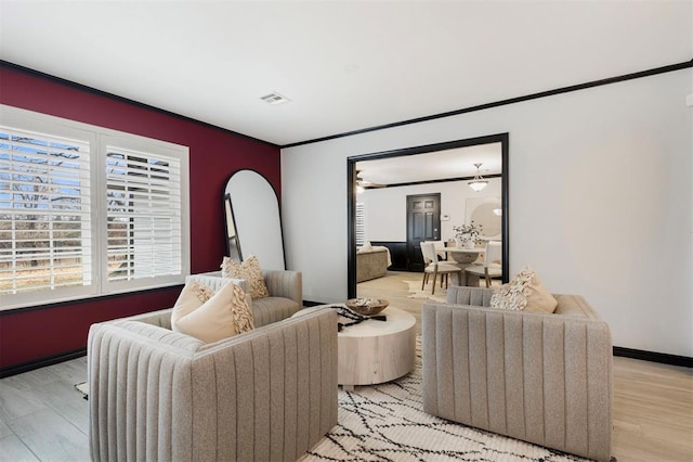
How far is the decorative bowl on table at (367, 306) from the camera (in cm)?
273.4
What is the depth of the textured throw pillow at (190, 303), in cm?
164.4
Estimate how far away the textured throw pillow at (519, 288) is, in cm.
188.5
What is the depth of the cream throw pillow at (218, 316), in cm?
145.3
